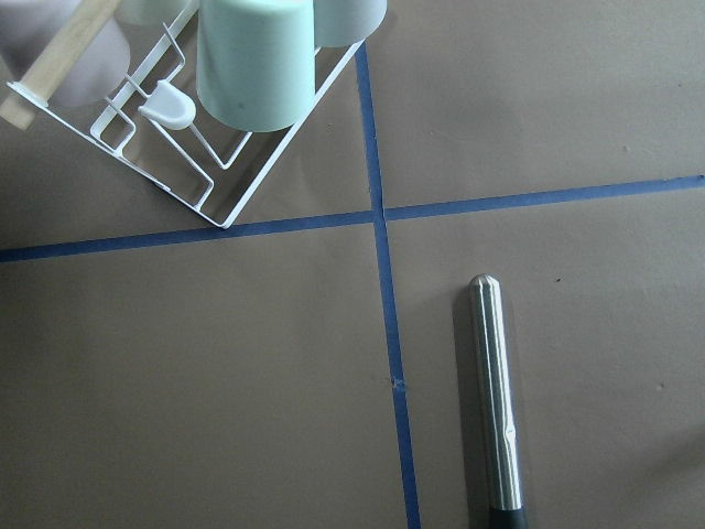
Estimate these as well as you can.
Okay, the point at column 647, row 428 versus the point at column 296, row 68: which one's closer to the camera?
The point at column 296, row 68, it seems.
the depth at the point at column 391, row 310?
Looks like 40.3 cm.
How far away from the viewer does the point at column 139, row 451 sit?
Estimated at 39.4 cm.
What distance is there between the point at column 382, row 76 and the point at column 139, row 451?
About 35.2 cm apart.
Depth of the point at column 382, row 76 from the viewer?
The depth is 41.6 cm.
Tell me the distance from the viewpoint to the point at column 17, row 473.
Estimated at 39.2 cm.
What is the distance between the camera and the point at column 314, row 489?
Somewhere near 39.3 cm.
